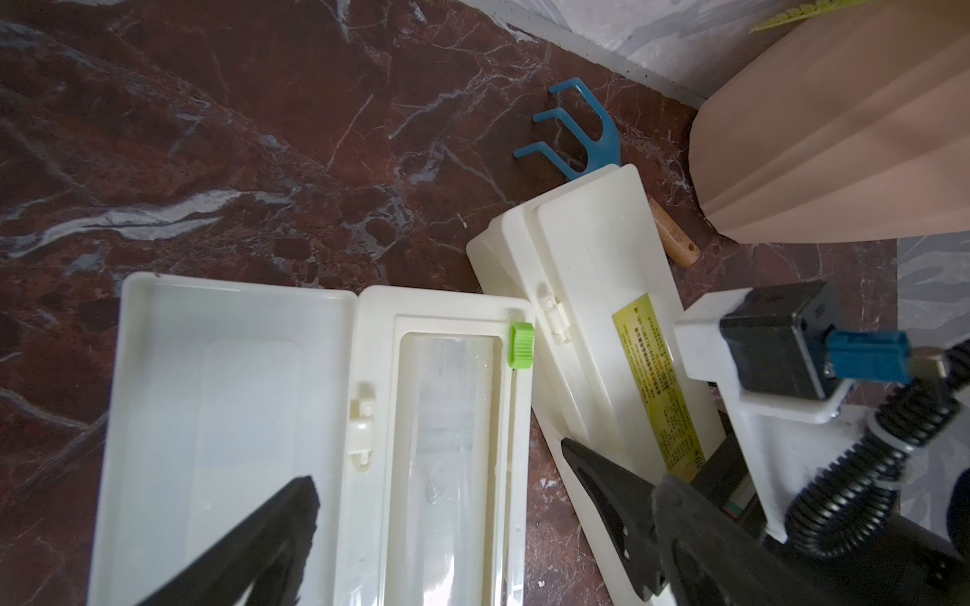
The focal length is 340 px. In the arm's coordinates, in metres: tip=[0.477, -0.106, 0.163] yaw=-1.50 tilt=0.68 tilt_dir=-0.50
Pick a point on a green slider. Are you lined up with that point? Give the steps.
Green slider: pixel (520, 344)
Spot straight below the gripper: (420, 425)
Error right in the picture: about 0.047 m
Error up in the picture: about 0.037 m
Picture right, in the arm's axes = (cos(yaw), sin(yaw)) = (cos(-1.50), sin(-1.50)) = (0.071, -0.997)
Picture up, in the arm's axes = (-sin(yaw), cos(yaw)) = (0.997, 0.071)
Move = error right * picture right + error up * picture up = 0.047 * (0.071, -0.997) + 0.037 * (0.997, 0.071) = (0.040, -0.044) m
Target = tip + move = (0.477, -0.106) + (0.040, -0.044) = (0.517, -0.150) m
Distance to move = sqrt(0.040^2 + (-0.044)^2) = 0.059 m
Lined up (within 0.02 m)? 0.059 >= 0.02, so no
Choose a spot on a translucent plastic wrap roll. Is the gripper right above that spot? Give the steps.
Translucent plastic wrap roll: pixel (451, 419)
Spot straight below the gripper: (420, 425)
Error right in the picture: about 0.016 m
Error up in the picture: about 0.001 m
Picture right, in the arm's axes = (cos(yaw), sin(yaw)) = (cos(-1.50), sin(-1.50)) = (0.071, -0.997)
Picture up, in the arm's axes = (-sin(yaw), cos(yaw)) = (0.997, 0.071)
Move = error right * picture right + error up * picture up = 0.016 * (0.071, -0.997) + 0.001 * (0.997, 0.071) = (0.002, -0.016) m
Target = tip + move = (0.477, -0.106) + (0.002, -0.016) = (0.479, -0.122) m
Distance to move = sqrt(0.002^2 + (-0.016)^2) = 0.016 m
Lined up (within 0.02 m)? 0.016 < 0.02, so yes
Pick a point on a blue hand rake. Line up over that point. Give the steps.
Blue hand rake: pixel (603, 152)
Spot straight below the gripper: (420, 425)
Error right in the picture: about 0.160 m
Error up in the picture: about 0.182 m
Picture right, in the arm's axes = (cos(yaw), sin(yaw)) = (cos(-1.50), sin(-1.50)) = (0.071, -0.997)
Picture up, in the arm's axes = (-sin(yaw), cos(yaw)) = (0.997, 0.071)
Move = error right * picture right + error up * picture up = 0.160 * (0.071, -0.997) + 0.182 * (0.997, 0.071) = (0.193, -0.147) m
Target = tip + move = (0.477, -0.106) + (0.193, -0.147) = (0.670, -0.253) m
Distance to move = sqrt(0.193^2 + (-0.147)^2) = 0.243 m
Lined up already (within 0.02 m)? 0.243 >= 0.02, so no
